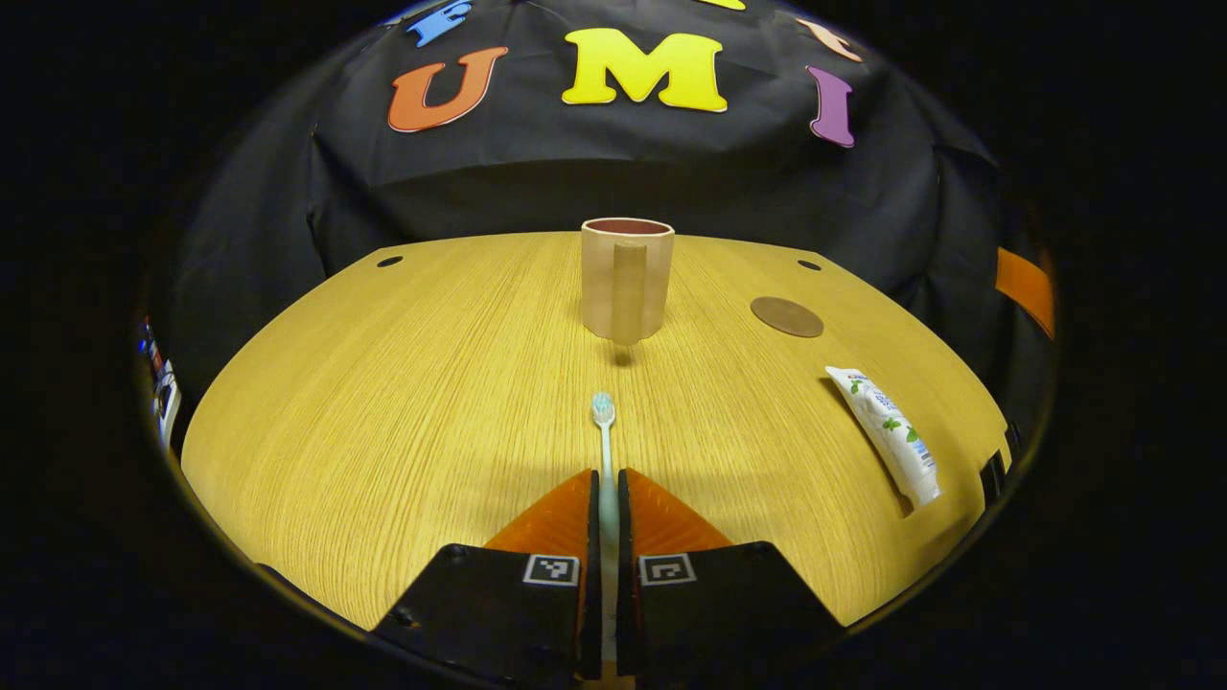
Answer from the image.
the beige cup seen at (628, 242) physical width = 7 centimeters
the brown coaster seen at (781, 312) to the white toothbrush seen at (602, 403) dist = 25 centimeters
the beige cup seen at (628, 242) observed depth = 19 centimeters
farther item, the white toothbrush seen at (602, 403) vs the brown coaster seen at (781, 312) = the brown coaster
